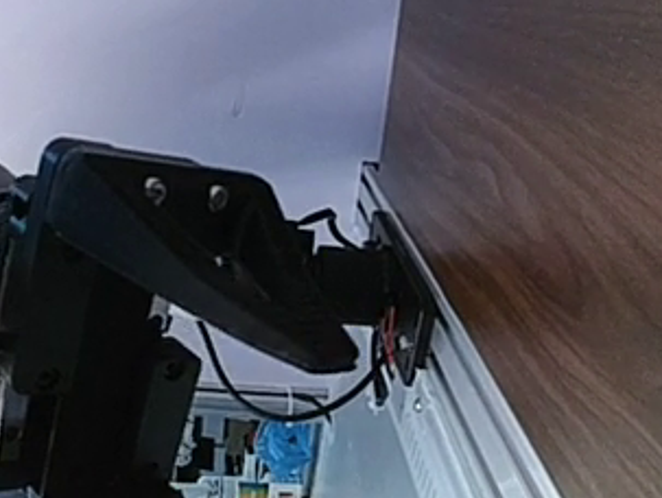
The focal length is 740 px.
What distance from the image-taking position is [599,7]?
11.35 inches

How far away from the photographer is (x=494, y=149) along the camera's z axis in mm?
412

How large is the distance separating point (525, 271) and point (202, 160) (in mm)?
471

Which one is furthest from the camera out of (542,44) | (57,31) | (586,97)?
(57,31)

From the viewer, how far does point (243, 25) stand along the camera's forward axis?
2.319ft

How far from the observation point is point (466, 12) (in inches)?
18.66

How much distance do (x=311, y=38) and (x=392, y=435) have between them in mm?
390

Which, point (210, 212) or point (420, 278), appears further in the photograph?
point (420, 278)

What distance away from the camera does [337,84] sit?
2.418 feet

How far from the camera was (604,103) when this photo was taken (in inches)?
11.33

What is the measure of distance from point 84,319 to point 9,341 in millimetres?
22

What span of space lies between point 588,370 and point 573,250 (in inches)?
2.11

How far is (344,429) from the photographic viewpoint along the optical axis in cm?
77.8

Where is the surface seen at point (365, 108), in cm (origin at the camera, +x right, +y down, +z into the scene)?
(3.6, -14.4, 74.9)

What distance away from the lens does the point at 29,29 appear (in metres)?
0.688

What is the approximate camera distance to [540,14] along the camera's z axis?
13.88 inches

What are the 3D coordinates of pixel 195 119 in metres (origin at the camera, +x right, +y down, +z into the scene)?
(-0.139, -0.132, 0.742)

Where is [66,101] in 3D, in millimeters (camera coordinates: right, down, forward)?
(-273, -150, 722)

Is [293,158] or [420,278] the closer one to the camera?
[420,278]

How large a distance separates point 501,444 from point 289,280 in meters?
0.234

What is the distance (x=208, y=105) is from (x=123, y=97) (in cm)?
8.9

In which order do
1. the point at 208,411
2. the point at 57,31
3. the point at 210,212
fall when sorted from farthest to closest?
the point at 208,411 > the point at 57,31 > the point at 210,212

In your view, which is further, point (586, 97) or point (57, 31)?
point (57, 31)
